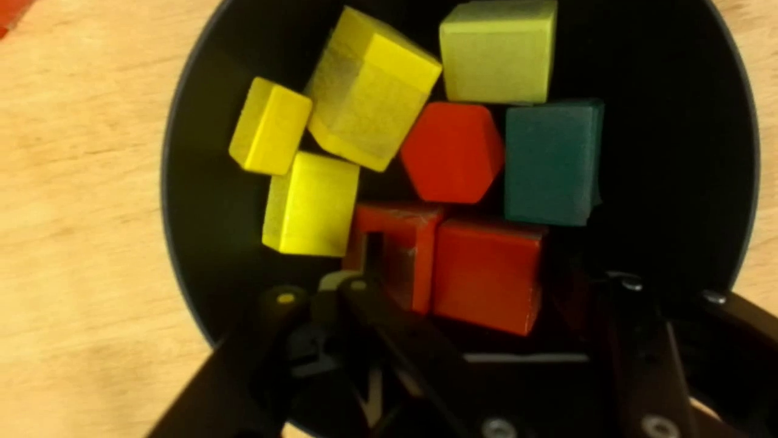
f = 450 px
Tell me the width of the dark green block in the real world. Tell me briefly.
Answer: Around 3.1 cm, I'd say.
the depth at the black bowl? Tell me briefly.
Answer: Maybe 13.7 cm.
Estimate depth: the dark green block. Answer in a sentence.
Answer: It's 15.7 cm away.
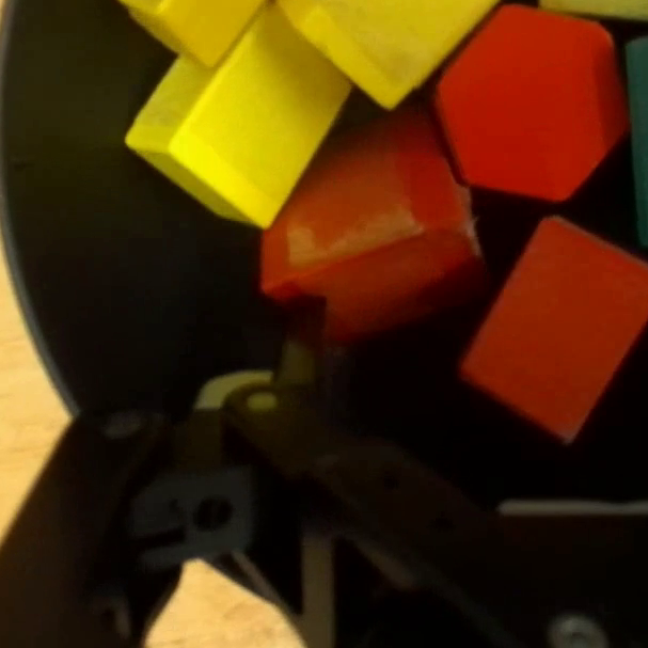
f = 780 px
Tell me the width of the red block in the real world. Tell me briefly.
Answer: Around 2.6 cm, I'd say.
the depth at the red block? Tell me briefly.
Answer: Maybe 14.4 cm.
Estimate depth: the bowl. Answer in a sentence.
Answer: It's 12.9 cm away.
